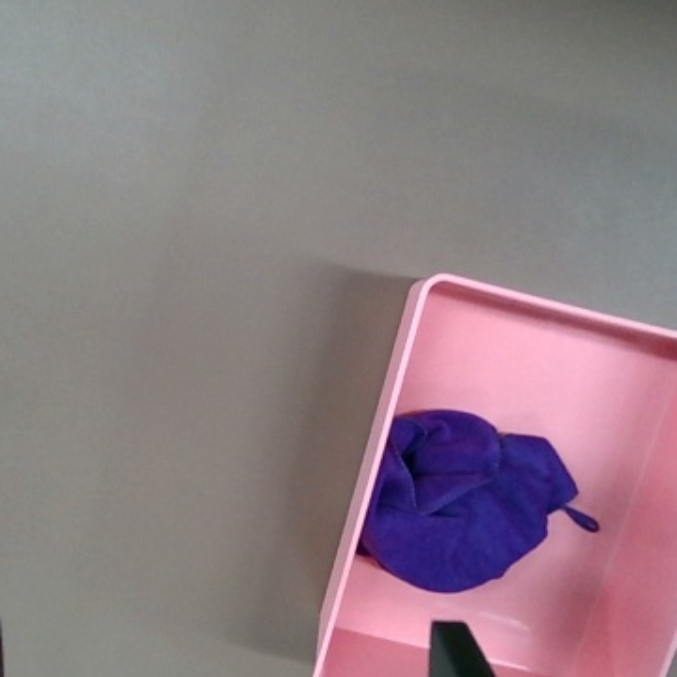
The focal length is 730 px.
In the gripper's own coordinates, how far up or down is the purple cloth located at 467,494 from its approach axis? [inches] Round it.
down: 3 in
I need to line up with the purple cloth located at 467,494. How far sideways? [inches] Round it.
right: 6 in
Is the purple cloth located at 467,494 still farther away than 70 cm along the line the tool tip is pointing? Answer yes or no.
no
